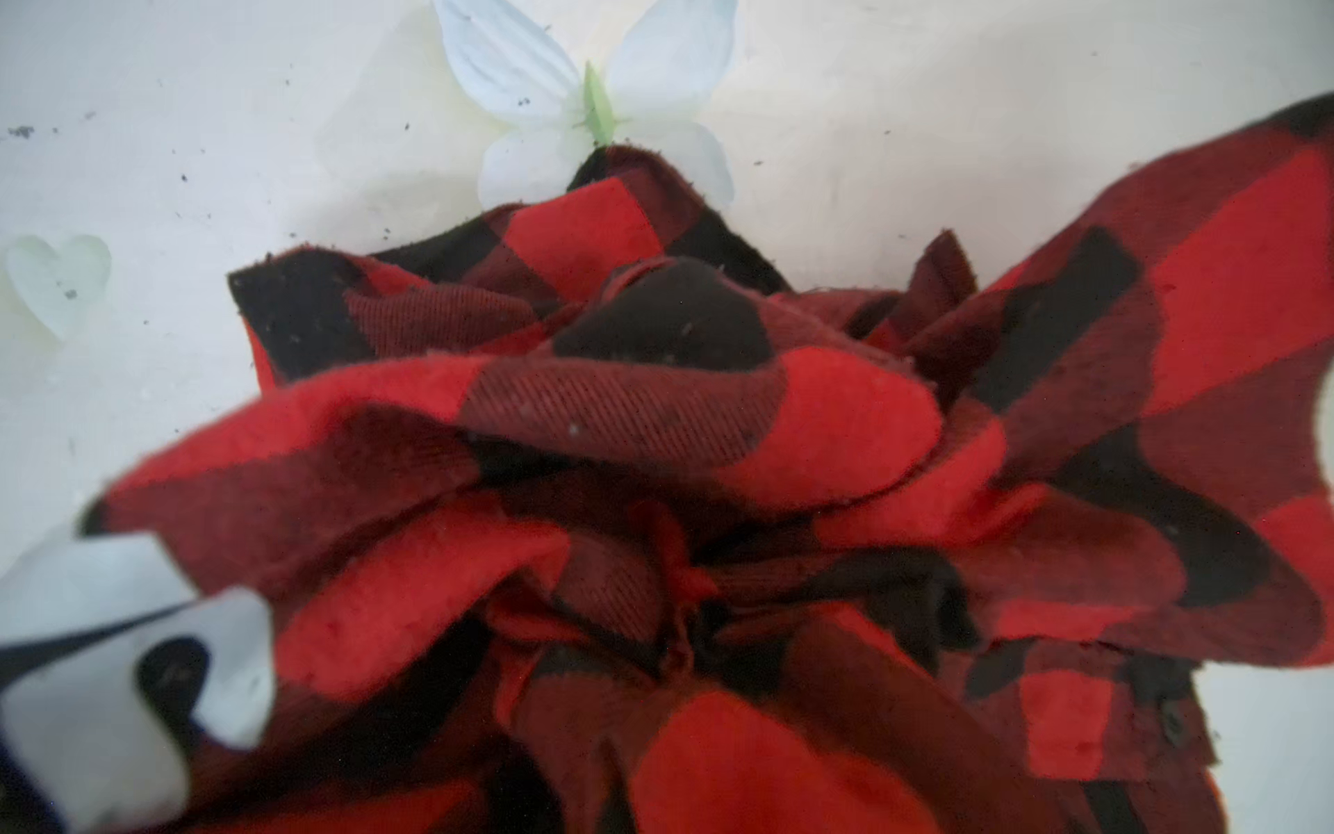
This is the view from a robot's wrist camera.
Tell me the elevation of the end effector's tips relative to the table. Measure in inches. About 2.6 in.
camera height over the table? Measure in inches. About 6.4 in.
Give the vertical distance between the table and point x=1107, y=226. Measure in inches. About 3.6 in.
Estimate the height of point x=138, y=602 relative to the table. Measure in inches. About 4.1 in.
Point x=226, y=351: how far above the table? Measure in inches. About 0.0 in.
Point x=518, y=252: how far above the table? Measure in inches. About 0.7 in.
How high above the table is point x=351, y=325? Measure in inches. About 2.1 in.
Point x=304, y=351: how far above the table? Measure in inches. About 2.1 in.
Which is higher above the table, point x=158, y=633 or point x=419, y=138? Point x=158, y=633.
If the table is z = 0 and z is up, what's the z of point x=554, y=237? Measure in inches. About 0.7 in.
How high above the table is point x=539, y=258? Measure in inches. About 0.7 in.
